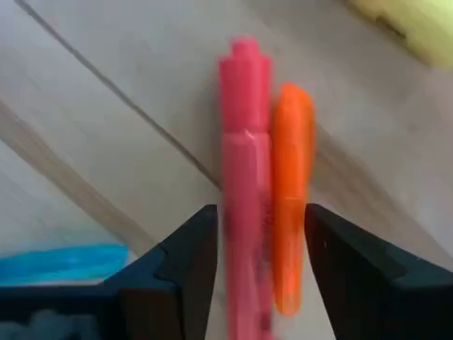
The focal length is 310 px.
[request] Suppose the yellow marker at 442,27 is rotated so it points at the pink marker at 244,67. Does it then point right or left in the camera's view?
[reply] left
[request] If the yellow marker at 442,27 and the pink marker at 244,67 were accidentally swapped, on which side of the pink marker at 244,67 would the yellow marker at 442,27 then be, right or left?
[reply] left
